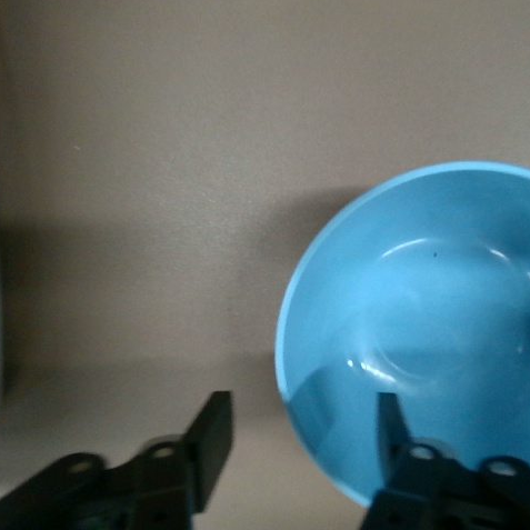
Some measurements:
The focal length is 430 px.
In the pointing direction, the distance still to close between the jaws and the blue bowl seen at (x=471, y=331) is 0.039 m.
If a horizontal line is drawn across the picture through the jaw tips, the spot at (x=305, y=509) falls below it.
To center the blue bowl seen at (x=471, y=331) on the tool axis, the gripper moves 0.076 m to the right and 0.029 m up.
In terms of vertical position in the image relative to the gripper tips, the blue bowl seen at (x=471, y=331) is further up.
